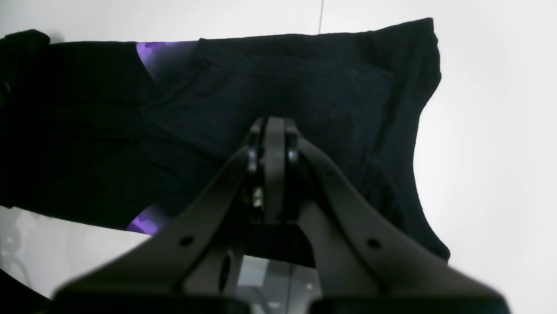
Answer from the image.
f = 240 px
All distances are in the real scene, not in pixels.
Based on this photo, what's the distance between the spot at pixel x=216, y=226 and the spot at pixel x=198, y=53?
Answer:
20.5 cm.
Is the distance from the camera to the spot at pixel x=226, y=176 greater than the distance to the spot at pixel x=198, y=53?
Answer:
No.
Report the depth value at the spot at pixel x=152, y=114.
Answer:
22.3 cm.
Compute the depth of the spot at pixel x=216, y=226 in camera coordinates.
Answer:
6.3 cm.
Depth order question: does the spot at pixel x=458, y=208 come after the spot at pixel x=201, y=107 going away from the camera?
Answer:
No.
Give me the depth of the spot at pixel x=243, y=117.
Answer:
21.2 cm.
